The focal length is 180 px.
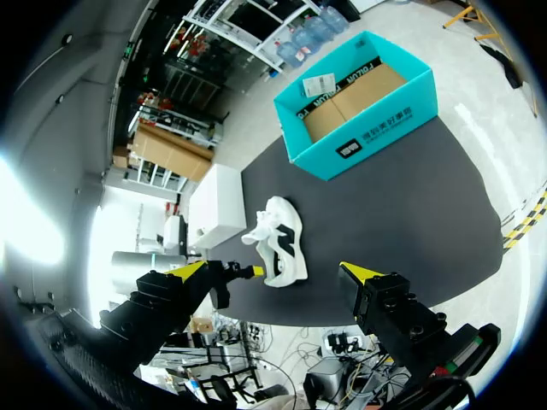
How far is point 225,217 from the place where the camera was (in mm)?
705

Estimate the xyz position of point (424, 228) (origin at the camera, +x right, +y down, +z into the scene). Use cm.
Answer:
(32.6, 5.9, 29.2)

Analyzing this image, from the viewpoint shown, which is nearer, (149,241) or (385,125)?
(385,125)

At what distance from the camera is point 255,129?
2.441m

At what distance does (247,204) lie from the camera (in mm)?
793

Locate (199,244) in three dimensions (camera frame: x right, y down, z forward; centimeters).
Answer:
(-40.0, 22.9, 88.6)

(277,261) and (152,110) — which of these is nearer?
(277,261)

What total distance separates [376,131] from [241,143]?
2.534m

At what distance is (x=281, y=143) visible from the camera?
2.324 ft

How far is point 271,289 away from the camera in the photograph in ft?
1.934

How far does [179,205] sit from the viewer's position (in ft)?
16.040

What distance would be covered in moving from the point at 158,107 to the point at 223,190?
125.88 inches

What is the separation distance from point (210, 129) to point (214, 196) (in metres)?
3.234

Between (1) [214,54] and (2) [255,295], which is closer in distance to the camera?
(2) [255,295]

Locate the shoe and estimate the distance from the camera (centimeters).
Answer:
(280, 242), 50.2 centimeters

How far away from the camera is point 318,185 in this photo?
536 millimetres

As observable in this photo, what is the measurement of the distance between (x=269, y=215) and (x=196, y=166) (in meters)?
3.355

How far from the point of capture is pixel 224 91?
13.426 feet
